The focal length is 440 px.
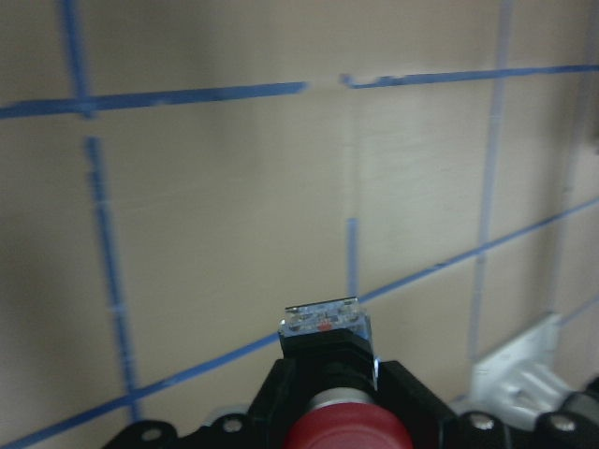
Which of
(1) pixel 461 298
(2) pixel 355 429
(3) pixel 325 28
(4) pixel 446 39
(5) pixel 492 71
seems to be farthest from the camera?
(1) pixel 461 298

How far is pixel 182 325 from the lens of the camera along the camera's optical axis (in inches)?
14.36

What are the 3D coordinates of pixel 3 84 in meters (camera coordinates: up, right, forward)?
(0.084, -0.183, 0.263)

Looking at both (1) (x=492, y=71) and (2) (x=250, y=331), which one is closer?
(2) (x=250, y=331)

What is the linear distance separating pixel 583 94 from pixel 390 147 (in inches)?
13.84

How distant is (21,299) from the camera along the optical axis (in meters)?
0.30

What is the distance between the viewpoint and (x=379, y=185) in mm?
442

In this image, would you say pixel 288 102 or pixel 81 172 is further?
pixel 288 102

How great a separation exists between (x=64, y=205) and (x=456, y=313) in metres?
0.47

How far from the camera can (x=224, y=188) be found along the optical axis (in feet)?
1.16

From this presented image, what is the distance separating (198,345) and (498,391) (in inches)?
20.82

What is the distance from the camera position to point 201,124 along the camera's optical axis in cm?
33.3

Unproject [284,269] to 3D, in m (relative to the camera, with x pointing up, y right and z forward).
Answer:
(-0.042, -0.021, 0.406)

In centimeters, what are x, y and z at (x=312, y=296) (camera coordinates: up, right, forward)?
(-7.2, 0.5, 43.3)

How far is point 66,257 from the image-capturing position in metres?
0.30

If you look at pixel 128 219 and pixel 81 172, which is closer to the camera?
pixel 81 172

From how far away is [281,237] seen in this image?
1.296 ft

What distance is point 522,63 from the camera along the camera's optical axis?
0.52m

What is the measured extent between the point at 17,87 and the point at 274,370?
0.25 meters

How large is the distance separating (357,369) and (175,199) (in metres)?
0.23

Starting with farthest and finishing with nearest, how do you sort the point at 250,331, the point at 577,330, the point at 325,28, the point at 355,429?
the point at 577,330 > the point at 250,331 > the point at 325,28 > the point at 355,429

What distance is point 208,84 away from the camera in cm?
32.8

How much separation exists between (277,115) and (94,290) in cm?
19.6
